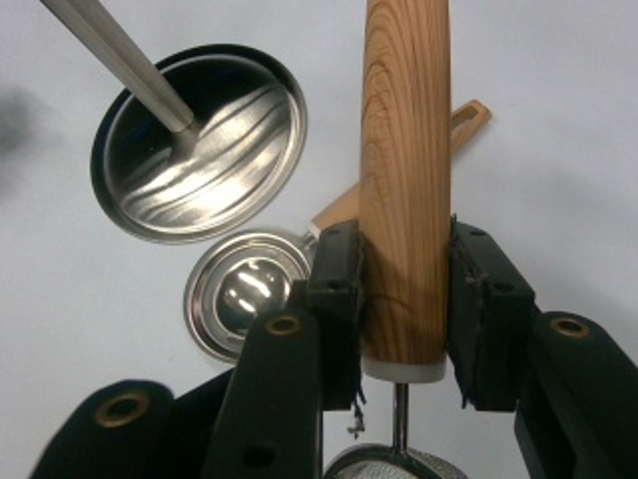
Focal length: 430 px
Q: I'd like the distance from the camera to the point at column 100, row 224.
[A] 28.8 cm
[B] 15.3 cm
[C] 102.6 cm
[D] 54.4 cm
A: A
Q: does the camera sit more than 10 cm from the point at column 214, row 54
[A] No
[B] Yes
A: B
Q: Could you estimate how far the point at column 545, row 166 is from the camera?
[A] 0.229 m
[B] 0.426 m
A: A
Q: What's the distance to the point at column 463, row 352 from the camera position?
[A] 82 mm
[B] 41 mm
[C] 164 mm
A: A
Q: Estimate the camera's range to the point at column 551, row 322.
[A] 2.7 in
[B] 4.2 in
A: A
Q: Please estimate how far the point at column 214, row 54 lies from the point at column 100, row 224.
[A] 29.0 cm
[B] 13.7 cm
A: B
